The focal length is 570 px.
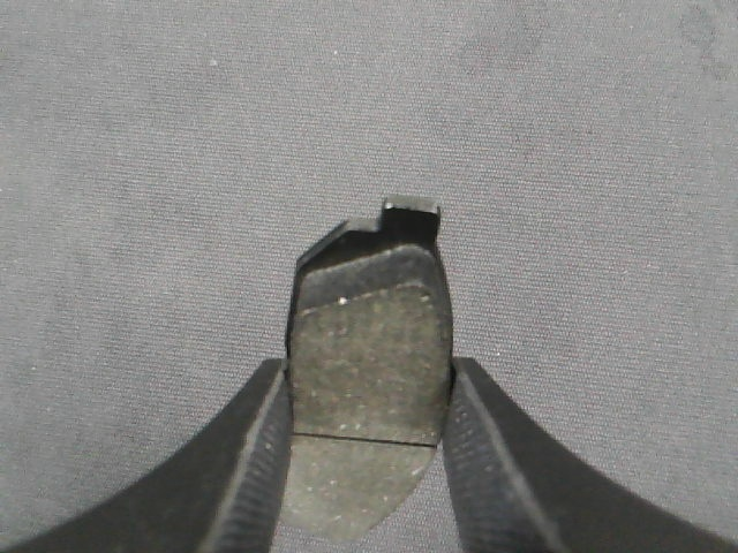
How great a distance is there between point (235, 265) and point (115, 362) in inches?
3.18

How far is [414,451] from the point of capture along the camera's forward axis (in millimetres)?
127

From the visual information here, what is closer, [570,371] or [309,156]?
[570,371]

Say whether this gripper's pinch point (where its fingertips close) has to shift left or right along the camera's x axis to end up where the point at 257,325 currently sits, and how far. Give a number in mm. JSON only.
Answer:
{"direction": "left", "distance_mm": 59}

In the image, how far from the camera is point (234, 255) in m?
0.312

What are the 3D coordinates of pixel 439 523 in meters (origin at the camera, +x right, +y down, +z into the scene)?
(0.035, 0.130, 0.278)

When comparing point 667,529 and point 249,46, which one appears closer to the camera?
point 667,529

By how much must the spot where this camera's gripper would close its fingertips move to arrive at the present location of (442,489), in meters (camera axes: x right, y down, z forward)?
(0.036, 0.084, 0.161)

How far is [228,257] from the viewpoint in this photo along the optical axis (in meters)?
0.311

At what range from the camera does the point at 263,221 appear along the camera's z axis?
0.314 metres

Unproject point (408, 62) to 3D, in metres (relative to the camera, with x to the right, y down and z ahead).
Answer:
(0.023, -0.112, 0.328)

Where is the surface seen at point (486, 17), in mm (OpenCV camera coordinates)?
(68, -138, 331)

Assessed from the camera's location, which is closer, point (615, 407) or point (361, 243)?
point (361, 243)

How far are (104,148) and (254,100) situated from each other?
90 millimetres

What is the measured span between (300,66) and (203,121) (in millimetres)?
64

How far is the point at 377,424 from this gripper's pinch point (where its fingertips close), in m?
0.007

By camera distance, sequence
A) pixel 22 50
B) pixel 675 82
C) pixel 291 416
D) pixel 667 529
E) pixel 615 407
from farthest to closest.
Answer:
pixel 22 50
pixel 675 82
pixel 615 407
pixel 291 416
pixel 667 529

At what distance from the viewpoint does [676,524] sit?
0.063 m

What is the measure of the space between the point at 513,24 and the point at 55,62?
270 millimetres

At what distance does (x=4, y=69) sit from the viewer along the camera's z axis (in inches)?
13.55

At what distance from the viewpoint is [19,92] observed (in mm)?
340

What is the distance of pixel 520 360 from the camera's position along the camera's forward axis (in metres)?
0.290

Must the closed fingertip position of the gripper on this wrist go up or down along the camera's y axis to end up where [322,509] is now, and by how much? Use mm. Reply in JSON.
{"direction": "down", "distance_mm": 31}

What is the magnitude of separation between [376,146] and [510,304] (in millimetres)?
113

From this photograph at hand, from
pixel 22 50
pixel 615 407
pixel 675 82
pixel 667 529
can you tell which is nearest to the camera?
pixel 667 529

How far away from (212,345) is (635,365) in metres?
0.216

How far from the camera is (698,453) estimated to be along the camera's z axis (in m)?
0.275
